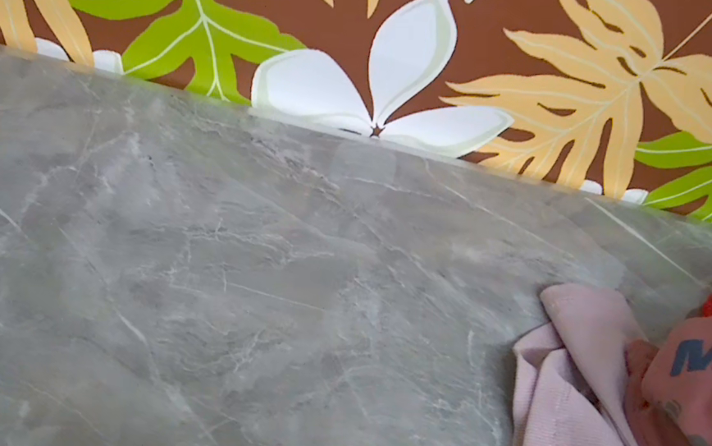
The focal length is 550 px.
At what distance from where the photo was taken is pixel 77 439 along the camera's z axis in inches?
8.99

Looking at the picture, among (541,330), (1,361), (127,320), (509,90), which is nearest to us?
(1,361)

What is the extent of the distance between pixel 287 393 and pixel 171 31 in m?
0.30

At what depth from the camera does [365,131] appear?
519mm

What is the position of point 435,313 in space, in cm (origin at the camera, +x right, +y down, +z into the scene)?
(5.0, 5.7, 36.6)

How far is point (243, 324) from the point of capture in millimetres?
307

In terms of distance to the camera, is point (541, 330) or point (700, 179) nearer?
point (541, 330)

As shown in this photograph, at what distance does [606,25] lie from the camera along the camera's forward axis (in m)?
0.48

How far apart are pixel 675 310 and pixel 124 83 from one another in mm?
456

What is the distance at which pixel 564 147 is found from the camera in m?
0.55

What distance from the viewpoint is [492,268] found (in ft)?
1.37

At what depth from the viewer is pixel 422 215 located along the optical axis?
0.43 metres

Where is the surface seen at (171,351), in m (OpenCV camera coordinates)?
(-0.098, 0.064, 0.278)

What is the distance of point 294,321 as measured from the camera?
32.0cm

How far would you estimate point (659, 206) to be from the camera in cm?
60.2

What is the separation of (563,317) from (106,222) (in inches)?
11.95

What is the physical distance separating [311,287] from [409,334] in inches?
2.64

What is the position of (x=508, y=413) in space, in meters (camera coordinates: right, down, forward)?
(0.088, 0.107, 0.327)

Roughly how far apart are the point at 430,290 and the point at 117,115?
25.1 centimetres

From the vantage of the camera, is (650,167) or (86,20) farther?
(650,167)

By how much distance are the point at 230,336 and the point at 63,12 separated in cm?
30.0

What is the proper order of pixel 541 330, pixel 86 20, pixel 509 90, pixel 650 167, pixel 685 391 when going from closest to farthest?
pixel 685 391
pixel 541 330
pixel 86 20
pixel 509 90
pixel 650 167
